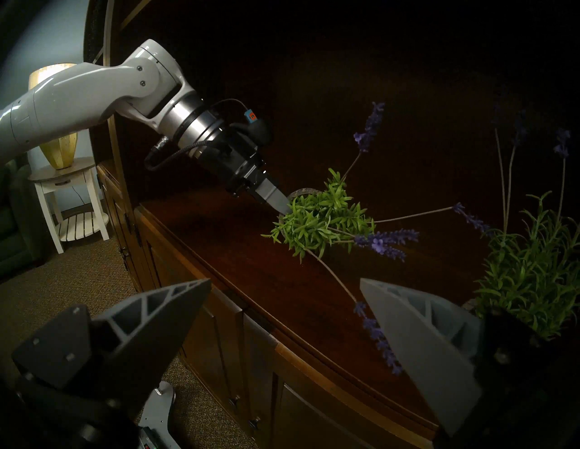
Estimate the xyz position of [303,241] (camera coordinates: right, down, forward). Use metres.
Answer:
(0.025, 0.028, 0.323)

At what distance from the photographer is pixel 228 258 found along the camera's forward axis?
0.35 meters

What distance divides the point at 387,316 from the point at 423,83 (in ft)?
1.21

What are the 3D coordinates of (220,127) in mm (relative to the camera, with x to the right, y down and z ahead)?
(-91, -132, 297)

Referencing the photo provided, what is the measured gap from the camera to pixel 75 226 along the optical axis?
1589 mm

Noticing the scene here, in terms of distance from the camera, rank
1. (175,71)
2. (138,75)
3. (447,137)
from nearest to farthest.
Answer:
1. (138,75)
2. (175,71)
3. (447,137)

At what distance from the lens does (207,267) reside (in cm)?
33.4

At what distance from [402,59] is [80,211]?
2.66m

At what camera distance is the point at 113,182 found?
604 mm

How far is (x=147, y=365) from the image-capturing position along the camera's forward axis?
0.06 meters

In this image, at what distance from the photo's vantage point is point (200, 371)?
61.4 centimetres

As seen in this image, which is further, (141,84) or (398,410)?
(141,84)

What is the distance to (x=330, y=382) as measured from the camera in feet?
0.66

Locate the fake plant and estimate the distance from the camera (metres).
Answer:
(316, 219), 0.313 metres

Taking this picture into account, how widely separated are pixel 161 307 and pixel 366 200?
419 millimetres

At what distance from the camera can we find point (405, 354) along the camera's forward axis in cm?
7.4

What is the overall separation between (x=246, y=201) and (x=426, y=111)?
16.23 inches

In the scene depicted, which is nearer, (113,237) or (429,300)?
(429,300)
